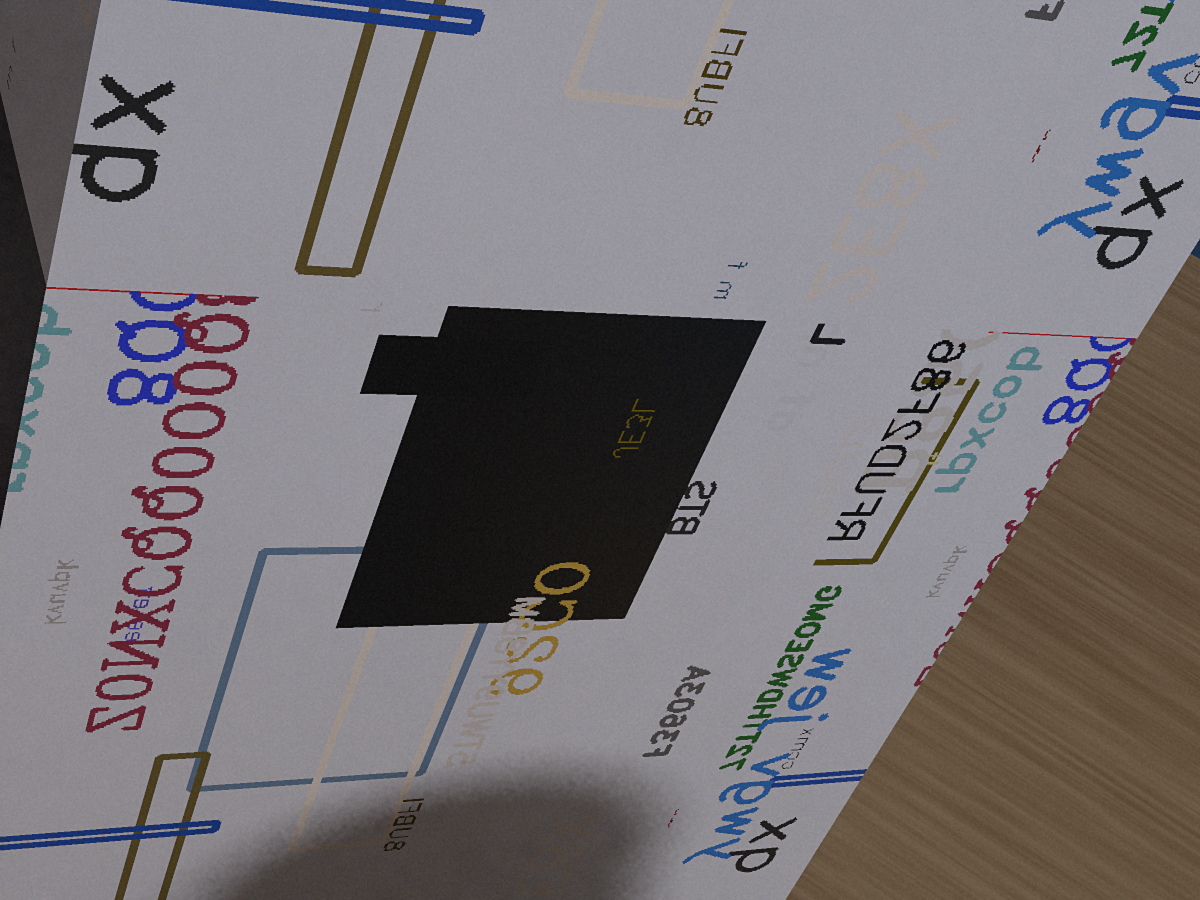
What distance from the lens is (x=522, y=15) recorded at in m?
0.20

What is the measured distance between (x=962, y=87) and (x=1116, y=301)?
0.168 feet

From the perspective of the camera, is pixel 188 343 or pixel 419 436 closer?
pixel 188 343

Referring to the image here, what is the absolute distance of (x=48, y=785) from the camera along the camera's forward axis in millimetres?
262

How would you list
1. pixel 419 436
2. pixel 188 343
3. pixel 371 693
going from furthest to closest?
pixel 371 693
pixel 419 436
pixel 188 343

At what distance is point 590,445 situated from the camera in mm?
251

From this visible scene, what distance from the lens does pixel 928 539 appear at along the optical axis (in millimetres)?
291

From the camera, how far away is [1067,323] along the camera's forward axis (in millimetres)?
267

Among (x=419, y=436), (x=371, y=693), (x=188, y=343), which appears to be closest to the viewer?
(x=188, y=343)

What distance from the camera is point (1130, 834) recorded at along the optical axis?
44.4 centimetres

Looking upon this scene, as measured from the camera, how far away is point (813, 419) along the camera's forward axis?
263 mm

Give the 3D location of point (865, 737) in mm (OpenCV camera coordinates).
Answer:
(44, 47, 323)

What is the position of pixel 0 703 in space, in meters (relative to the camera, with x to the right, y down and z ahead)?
(-0.075, 0.032, 0.247)

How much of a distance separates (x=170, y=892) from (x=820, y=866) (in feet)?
0.53

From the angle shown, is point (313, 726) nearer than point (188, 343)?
No

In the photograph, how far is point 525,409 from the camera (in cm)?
24.3

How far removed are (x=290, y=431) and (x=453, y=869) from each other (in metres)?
0.10

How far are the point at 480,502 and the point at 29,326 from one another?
0.209 ft

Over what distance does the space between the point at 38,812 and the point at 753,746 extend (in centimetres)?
11.1

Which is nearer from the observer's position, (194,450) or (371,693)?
(194,450)

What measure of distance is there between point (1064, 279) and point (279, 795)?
0.13 metres

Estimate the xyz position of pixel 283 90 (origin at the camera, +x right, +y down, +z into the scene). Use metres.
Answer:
(-0.032, -0.036, 0.199)

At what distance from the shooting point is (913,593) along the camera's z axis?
29.9 cm
